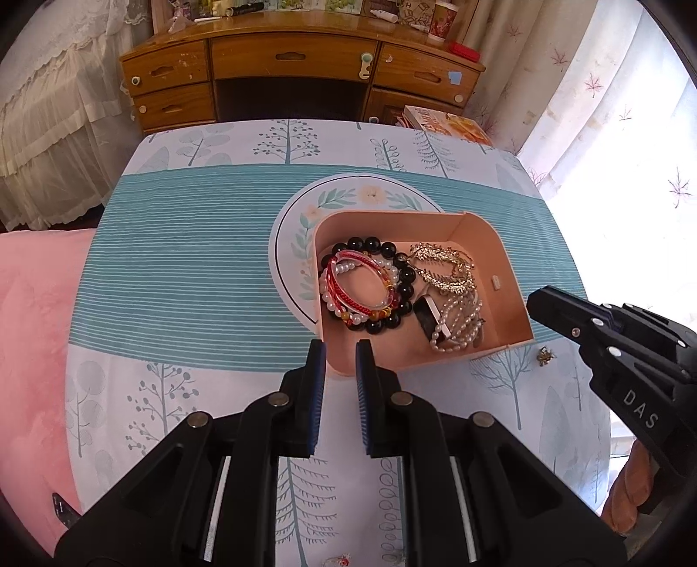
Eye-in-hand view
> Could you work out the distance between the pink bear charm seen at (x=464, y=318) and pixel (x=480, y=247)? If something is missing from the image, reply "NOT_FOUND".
NOT_FOUND
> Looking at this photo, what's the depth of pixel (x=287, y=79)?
~65.6 cm
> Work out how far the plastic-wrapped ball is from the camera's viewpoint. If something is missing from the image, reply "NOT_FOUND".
NOT_FOUND
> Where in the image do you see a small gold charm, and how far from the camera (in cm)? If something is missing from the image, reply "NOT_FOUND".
(x=545, y=356), 22.1 cm
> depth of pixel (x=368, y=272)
~24.1 cm
